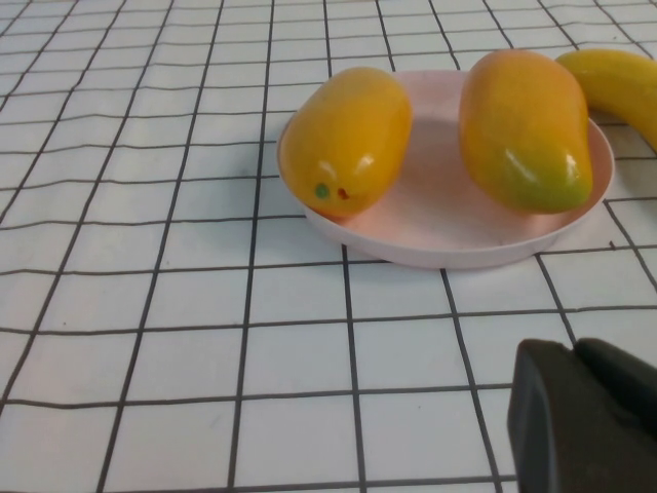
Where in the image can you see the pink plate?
(441, 220)

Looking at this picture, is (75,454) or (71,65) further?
(71,65)

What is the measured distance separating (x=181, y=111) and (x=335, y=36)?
0.161m

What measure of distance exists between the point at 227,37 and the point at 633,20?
0.339 m

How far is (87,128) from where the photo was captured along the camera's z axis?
1.394ft

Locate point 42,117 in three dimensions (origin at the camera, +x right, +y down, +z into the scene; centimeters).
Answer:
(-19.8, -9.6, 43.9)

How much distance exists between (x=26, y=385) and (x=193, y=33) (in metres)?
0.368

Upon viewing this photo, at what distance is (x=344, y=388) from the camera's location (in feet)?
0.847

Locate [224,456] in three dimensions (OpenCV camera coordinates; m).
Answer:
(-0.038, 0.077, 0.238)

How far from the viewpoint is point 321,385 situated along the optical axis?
26.0 cm

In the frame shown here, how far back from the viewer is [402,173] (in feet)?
1.205

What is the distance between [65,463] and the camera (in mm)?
239

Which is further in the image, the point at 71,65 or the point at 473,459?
the point at 71,65

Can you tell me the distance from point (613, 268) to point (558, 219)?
0.039 metres

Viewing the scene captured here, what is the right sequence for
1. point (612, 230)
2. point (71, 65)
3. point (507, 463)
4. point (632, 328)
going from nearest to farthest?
point (507, 463), point (632, 328), point (612, 230), point (71, 65)

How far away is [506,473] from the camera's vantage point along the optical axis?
22.7cm

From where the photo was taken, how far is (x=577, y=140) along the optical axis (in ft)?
0.980

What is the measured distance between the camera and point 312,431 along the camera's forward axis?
0.244 m
